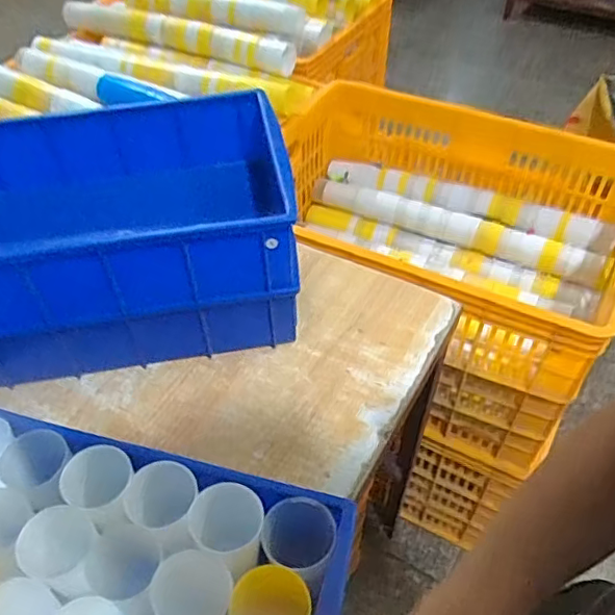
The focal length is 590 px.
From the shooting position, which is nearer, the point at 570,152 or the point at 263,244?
the point at 263,244

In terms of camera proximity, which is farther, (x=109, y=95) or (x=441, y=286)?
(x=109, y=95)

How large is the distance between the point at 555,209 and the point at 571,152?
0.349 ft

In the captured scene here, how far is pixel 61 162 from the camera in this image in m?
0.819

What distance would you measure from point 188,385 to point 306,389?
5.80 inches

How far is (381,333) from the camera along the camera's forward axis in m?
0.775

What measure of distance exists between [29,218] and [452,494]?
37.24 inches

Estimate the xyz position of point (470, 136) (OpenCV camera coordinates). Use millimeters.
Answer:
(318, -330, 1176)

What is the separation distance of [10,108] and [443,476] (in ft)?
3.778

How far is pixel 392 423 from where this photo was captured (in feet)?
2.223

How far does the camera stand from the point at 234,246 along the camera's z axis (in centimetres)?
63.0

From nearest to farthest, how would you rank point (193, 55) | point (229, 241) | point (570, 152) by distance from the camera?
point (229, 241) → point (570, 152) → point (193, 55)

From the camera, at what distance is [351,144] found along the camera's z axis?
127.7 cm

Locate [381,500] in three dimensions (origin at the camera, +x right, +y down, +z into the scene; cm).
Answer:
(17.4, 45.4, 134.9)

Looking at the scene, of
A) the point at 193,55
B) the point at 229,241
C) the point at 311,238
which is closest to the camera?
the point at 229,241

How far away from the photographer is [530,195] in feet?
3.944

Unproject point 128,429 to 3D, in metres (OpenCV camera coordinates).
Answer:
(-0.211, 0.144, 0.677)

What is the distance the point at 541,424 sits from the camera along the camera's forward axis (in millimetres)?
935

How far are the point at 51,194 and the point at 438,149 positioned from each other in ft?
2.478

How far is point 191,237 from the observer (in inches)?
24.14

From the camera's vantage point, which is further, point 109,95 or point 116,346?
point 109,95

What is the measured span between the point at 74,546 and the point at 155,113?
22.59 inches

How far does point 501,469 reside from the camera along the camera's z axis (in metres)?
1.068
